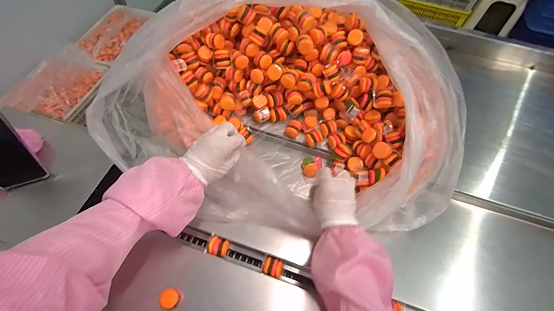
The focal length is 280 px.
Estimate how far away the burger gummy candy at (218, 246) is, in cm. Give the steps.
Opposite edges: (208, 242), (228, 250)
Real size ~ 3.9 cm
Apparent size = sqrt((228 - 208)**2 + (250 - 242)**2) = 22 px
Distance = focal length * real size / apparent size = 280 * 3.9 / 22 = 49.6 cm
